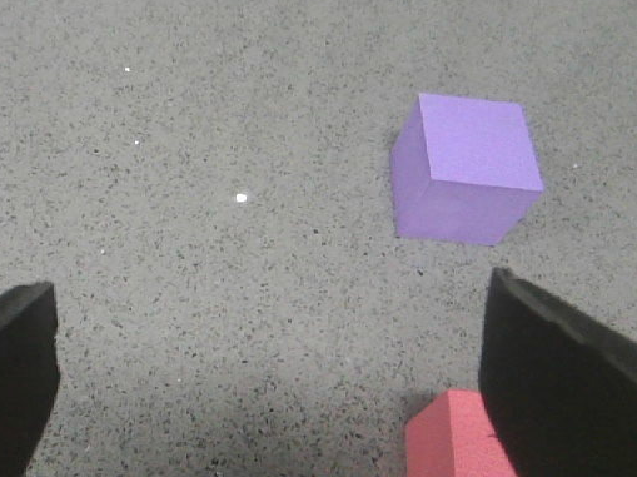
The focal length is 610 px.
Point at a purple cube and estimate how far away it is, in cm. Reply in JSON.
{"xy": [463, 162], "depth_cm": 32.6}
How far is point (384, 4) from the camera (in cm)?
49.1
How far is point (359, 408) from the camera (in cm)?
30.3
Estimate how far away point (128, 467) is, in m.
0.28
